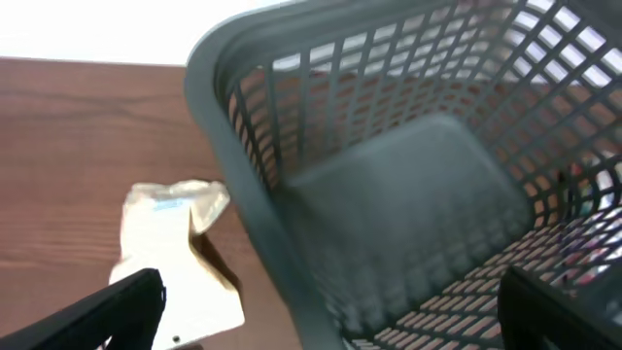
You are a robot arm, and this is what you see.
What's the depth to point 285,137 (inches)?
14.7 inches, roughly.
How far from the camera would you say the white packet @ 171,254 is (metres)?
The depth is 0.375 metres.
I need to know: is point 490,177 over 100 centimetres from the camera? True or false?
false
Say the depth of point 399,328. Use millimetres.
It's about 355 millimetres away.
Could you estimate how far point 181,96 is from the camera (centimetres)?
53.7 centimetres from the camera.
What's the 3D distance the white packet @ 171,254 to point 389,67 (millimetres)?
About 338 millimetres.
